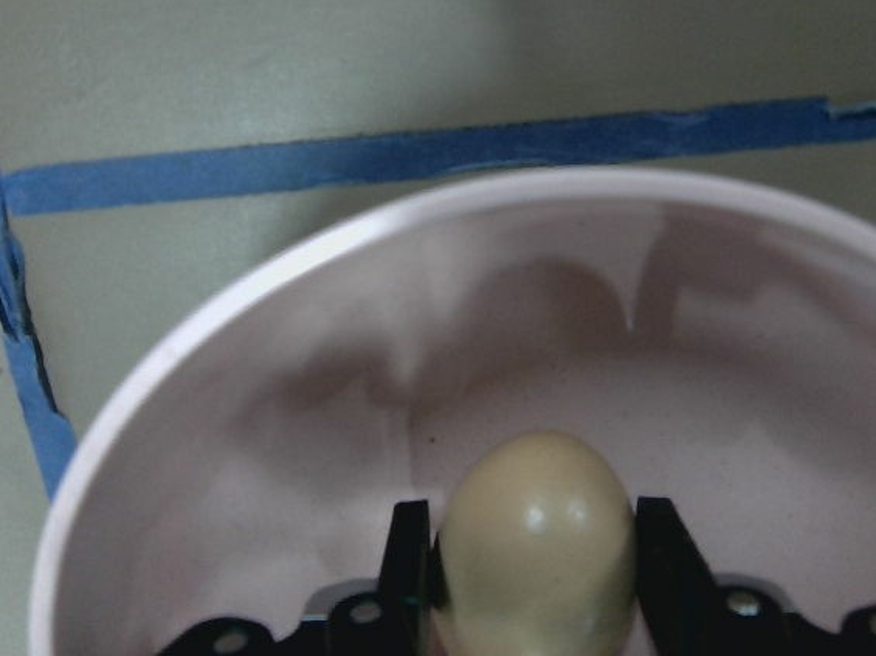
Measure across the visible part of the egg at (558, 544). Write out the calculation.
True span ≈ 3.8 cm
Edge pixels: (439, 544), (634, 544)
Span in the image = 634 - 439 = 195 px
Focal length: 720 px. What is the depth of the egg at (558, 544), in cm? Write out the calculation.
Depth = focal length * true span / span in the image = 720 * 3.8 / 195 = 14.0 cm
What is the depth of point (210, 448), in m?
0.12
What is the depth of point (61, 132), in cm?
13.9
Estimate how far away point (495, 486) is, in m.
0.14
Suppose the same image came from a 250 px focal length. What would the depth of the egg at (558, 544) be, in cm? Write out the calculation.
Depth = focal length * true span / span in the image = 250 * 3.8 / 195 = 4.9 cm
